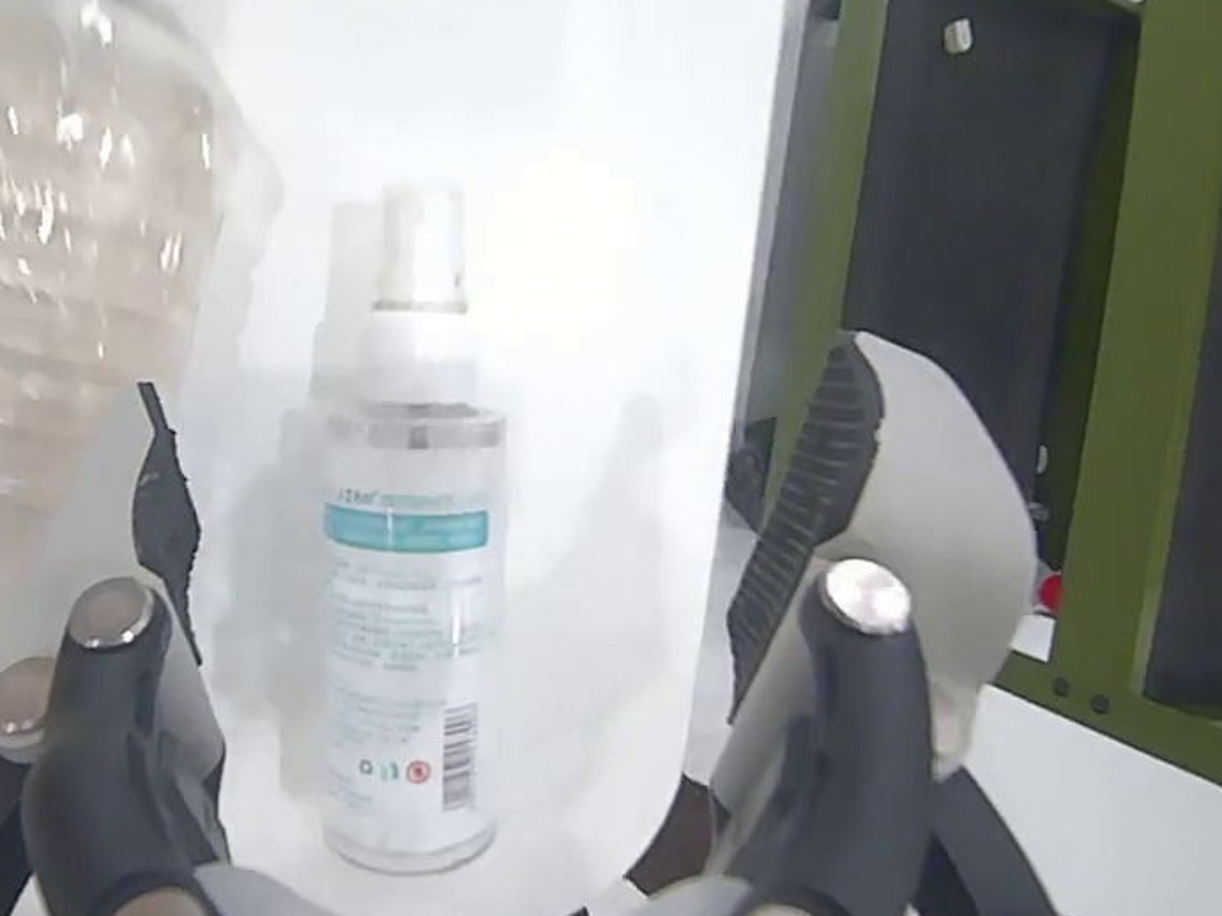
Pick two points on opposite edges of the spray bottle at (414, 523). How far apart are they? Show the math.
Actual span: about 15.2 cm
Endpoints: (414, 188), (414, 870)
Span in the image = 870 - 188 = 682 px
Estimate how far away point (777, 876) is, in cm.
6.3
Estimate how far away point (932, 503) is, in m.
0.087
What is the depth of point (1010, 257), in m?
0.846
